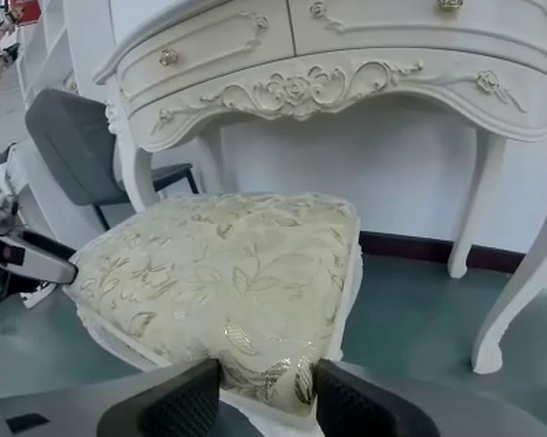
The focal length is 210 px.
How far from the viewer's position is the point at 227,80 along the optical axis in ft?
1.044

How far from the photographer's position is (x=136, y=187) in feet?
1.652

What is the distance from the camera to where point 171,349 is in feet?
0.300

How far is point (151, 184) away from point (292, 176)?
1.616 feet

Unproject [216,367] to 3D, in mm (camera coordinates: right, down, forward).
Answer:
(-27, 67, 77)

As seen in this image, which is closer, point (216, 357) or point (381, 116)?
point (216, 357)

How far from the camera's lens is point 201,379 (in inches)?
2.56

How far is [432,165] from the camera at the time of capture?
1.961 feet

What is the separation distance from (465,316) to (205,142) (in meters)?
1.060

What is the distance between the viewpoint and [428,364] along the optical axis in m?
0.374

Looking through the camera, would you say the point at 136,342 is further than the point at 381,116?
No

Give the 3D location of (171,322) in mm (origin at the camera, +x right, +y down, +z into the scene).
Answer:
(-58, 56, 99)

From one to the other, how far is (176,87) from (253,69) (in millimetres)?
146

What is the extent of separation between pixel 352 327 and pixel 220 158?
764mm

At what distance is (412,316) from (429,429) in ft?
2.173

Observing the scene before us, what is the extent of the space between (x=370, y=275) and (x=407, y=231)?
0.741ft

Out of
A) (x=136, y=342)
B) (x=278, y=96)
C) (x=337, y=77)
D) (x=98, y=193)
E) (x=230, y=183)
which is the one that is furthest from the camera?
(x=230, y=183)

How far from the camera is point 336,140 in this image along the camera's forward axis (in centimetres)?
69.6

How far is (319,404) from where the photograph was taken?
0.227ft

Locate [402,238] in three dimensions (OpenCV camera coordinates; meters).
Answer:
(0.493, 0.061, 0.727)

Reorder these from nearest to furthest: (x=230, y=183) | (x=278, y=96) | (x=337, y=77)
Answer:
(x=337, y=77), (x=278, y=96), (x=230, y=183)

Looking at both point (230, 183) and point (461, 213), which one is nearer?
point (461, 213)

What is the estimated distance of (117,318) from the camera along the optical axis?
0.108 m
